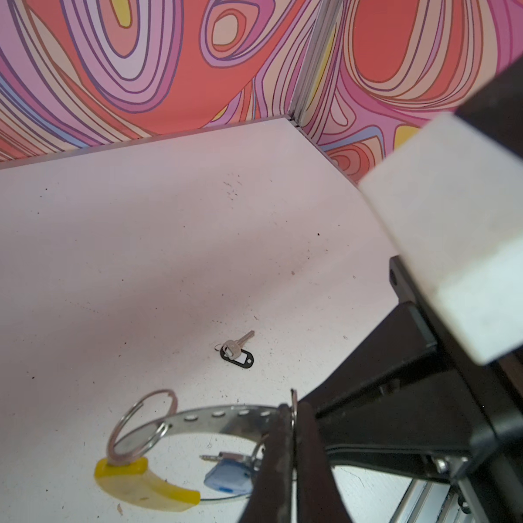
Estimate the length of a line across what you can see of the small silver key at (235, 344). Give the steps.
Actual size: about 4.7 cm
Edges: (225, 355), (250, 331)
Size in the image = sqrt((250 - 225)^2 + (355 - 331)^2) = 35 px
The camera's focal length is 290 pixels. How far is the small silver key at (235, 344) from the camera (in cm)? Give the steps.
Depth = focal length * actual size / size in the image = 290 * 4.7 / 35 = 38.9 cm
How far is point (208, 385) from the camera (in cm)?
38.2
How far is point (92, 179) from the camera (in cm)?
50.5
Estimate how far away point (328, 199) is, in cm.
68.6
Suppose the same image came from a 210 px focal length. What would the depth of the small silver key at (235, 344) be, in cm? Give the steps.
Depth = focal length * actual size / size in the image = 210 * 4.7 / 35 = 28.2 cm
